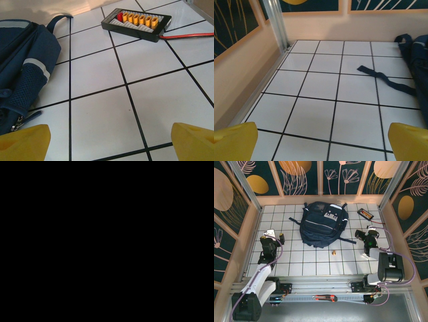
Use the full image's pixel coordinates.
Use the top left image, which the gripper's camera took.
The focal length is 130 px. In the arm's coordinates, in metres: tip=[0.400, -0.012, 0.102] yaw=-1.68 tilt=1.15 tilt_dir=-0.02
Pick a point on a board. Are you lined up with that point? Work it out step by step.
Board: at (137, 23)
Where the gripper would land if lowered straight down: (125, 155)
Offset right in the picture ≈ 0.053 m
Offset up in the picture ≈ 0.244 m
Picture right, in the arm's axes = (cos(yaw), sin(yaw)) = (cos(-1.68), sin(-1.68)) = (-0.109, -0.994)
Picture up, in the arm's axes = (-sin(yaw), cos(yaw)) = (0.994, -0.109)
Move = offset right × picture right + offset up × picture up = 0.053 × (-0.109, -0.994) + 0.244 × (0.994, -0.109) = (0.237, -0.079) m
New position = tip + move = (0.400, -0.012) + (0.237, -0.079) = (0.637, -0.091) m
Length of the move = √(0.237² + (-0.079)²) = 0.250 m
Lined up (within 0.02 m)? 0.250 ≥ 0.02, so no
